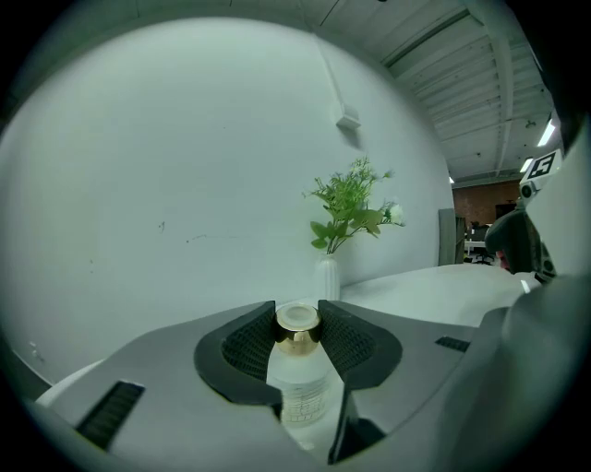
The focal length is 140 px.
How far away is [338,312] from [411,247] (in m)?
0.82

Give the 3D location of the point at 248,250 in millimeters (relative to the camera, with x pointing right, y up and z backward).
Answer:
(-116, -39, -327)

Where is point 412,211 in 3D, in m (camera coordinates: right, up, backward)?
(0.646, 0.127, -0.642)

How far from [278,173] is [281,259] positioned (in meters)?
0.23

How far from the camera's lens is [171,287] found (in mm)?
260

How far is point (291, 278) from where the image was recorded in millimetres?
367

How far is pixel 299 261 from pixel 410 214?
68.7 centimetres

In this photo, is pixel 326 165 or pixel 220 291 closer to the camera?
pixel 220 291

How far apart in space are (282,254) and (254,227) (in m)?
0.10

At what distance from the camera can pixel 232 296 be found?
311mm

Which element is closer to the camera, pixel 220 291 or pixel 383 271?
pixel 220 291

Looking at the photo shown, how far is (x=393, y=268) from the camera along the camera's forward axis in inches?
22.07

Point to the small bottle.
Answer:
[302,382]

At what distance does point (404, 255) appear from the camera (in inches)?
23.69

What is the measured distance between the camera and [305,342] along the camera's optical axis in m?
0.09

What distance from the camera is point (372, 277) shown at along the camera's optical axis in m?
0.49

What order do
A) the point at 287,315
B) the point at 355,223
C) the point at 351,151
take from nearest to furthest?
the point at 287,315, the point at 355,223, the point at 351,151

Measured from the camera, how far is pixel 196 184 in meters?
0.28
